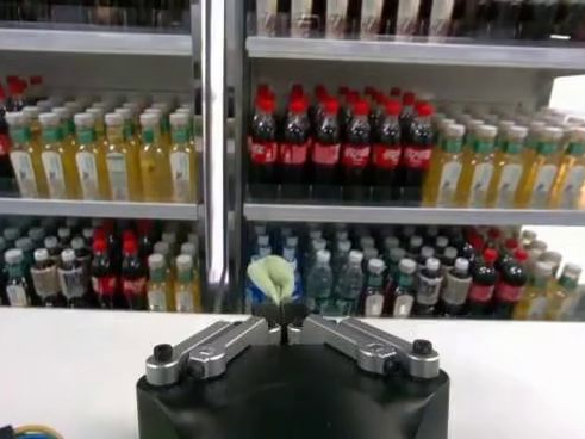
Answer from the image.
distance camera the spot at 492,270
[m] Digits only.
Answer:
1.001
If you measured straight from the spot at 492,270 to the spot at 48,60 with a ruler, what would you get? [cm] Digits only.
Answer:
133.1
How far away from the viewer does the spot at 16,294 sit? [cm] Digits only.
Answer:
95.3
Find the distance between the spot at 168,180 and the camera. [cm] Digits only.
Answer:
90.5
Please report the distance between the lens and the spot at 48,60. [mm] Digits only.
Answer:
1090
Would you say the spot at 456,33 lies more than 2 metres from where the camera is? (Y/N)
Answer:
N
